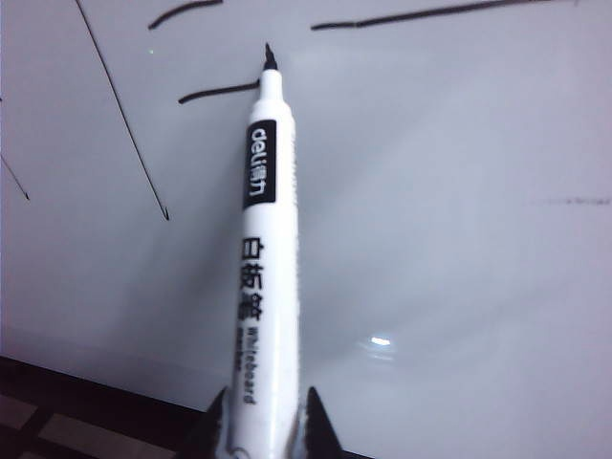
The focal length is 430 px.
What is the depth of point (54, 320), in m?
0.360
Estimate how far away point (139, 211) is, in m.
0.224
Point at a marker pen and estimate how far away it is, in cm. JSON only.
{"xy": [264, 394], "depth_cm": 9.0}
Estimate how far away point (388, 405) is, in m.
0.275
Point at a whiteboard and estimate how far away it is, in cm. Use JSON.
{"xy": [453, 145], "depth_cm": 14.7}
